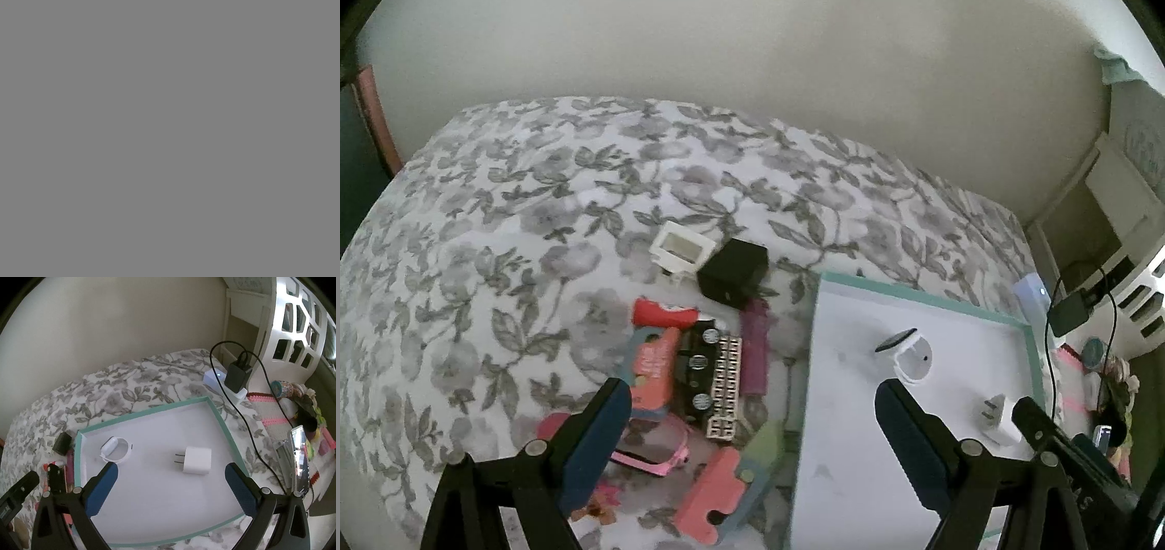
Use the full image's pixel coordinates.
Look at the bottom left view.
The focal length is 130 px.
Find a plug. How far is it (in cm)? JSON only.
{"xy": [196, 460], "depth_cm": 19.0}
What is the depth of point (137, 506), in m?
0.178
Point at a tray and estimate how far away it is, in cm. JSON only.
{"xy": [78, 451], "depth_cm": 21.3}
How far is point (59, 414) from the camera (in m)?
0.306
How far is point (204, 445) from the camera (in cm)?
23.1
